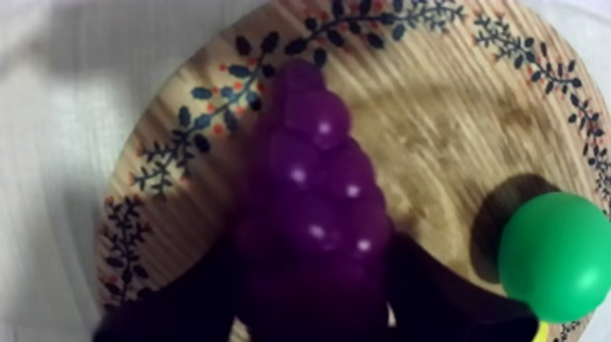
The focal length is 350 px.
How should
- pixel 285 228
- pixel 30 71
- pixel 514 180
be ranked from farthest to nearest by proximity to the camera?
pixel 514 180 → pixel 30 71 → pixel 285 228

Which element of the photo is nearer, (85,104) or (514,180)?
(85,104)

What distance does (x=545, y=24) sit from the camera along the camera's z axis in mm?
137

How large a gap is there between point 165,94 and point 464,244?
157 millimetres

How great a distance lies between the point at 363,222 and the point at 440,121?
7.5 centimetres

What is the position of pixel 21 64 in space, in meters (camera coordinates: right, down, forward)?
(-0.137, -0.053, 0.122)

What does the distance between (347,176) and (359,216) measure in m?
0.012

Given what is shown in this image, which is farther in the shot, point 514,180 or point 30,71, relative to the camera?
point 514,180

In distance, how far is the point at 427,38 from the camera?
13.6cm

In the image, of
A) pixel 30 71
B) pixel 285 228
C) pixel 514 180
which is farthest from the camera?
pixel 514 180

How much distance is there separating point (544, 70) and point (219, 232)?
0.177 m

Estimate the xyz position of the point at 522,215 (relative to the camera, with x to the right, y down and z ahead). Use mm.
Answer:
(105, 20, 146)

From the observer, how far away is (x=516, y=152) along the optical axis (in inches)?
6.29

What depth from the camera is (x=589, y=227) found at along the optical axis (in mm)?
118

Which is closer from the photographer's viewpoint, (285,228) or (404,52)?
(285,228)

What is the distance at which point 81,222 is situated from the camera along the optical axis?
0.142 m

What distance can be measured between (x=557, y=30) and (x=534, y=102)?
0.182 ft

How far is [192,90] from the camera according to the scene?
12.7 centimetres

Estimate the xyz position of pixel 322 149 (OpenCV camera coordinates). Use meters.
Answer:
(0.005, -0.007, 0.108)

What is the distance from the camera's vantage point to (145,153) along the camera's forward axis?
129 millimetres

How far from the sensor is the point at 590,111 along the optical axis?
0.500ft

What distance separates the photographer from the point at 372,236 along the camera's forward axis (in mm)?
103

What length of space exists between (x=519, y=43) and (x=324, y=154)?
11.9cm
